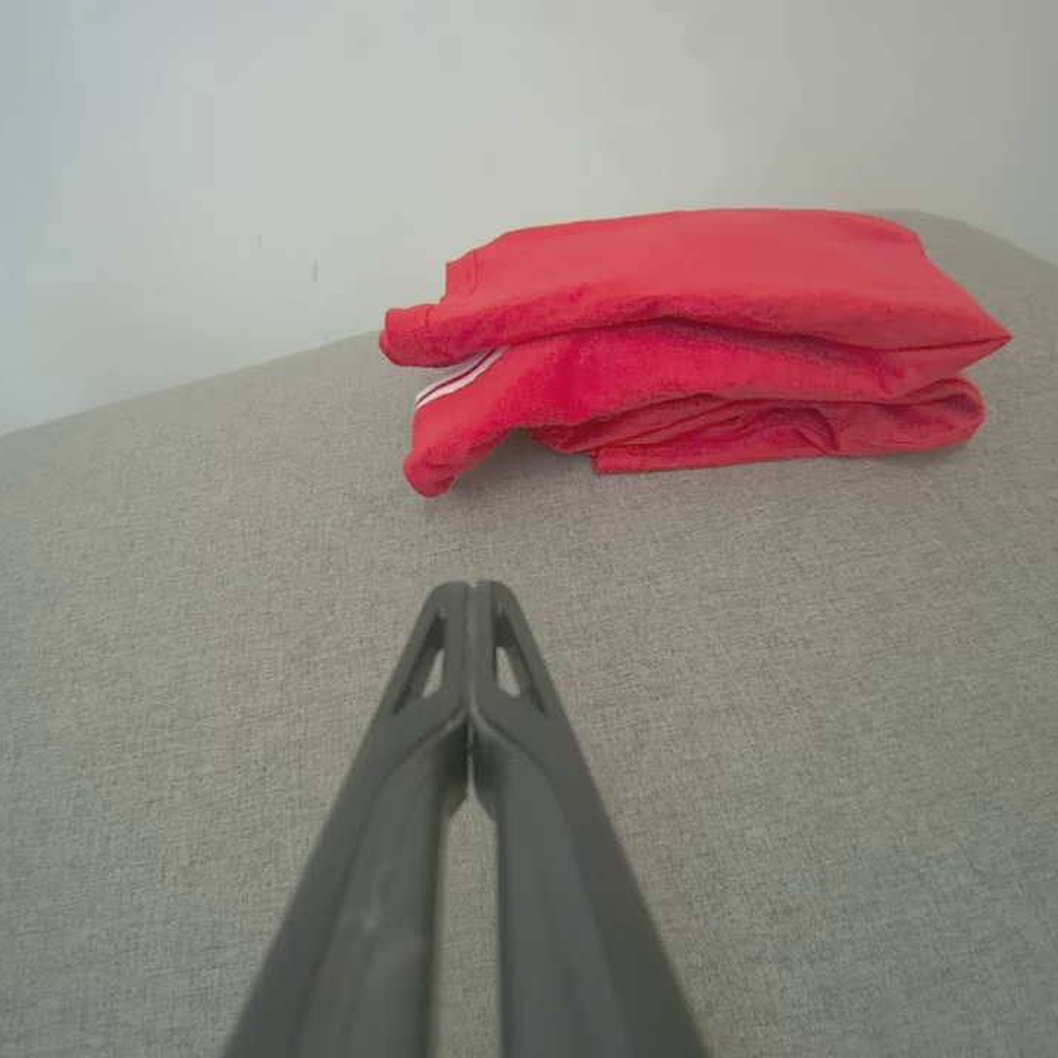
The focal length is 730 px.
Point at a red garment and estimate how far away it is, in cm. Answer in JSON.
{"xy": [813, 347], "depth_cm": 24.5}
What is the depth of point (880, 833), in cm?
17.8
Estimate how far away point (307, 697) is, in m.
0.233
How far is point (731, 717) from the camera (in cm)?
20.5
